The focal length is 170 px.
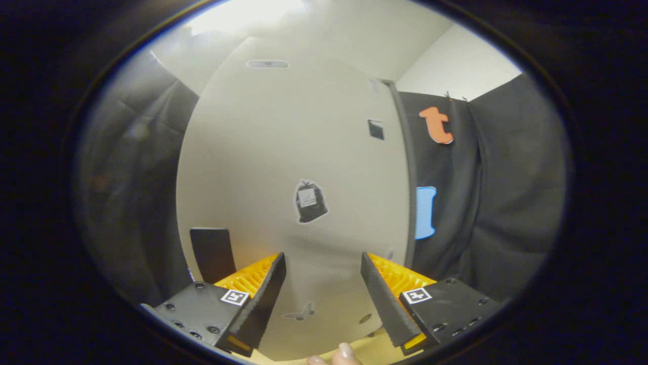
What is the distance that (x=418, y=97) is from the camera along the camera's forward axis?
69.1cm

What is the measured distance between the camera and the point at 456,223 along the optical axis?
2.055 feet

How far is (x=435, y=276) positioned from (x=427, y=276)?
5.6cm

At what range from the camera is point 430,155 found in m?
0.69

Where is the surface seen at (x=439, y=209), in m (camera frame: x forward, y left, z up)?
(0.666, -0.536, -0.113)

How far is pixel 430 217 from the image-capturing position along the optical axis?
67.6 centimetres

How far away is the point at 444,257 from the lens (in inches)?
25.32

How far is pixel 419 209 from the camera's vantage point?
2.276 feet

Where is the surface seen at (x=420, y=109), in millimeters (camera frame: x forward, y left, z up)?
(691, -496, 487)

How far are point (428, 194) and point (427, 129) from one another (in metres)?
0.38

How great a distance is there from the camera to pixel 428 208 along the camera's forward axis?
680 mm

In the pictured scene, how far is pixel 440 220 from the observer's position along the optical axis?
2.169 ft

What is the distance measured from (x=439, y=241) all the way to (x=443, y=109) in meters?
0.81

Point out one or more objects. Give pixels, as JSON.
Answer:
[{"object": "butterfly sticker", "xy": [301, 315]}, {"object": "dark sticker", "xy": [310, 202]}, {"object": "pale cabinet door", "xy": [283, 152]}]

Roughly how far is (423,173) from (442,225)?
0.32 m
